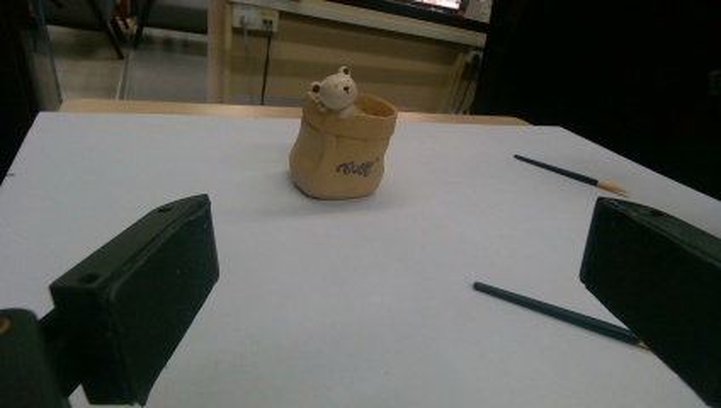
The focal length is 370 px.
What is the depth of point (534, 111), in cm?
148.9
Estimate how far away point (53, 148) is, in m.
0.30
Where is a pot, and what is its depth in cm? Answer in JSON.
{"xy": [342, 147], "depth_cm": 28.7}
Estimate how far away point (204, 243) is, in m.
0.09
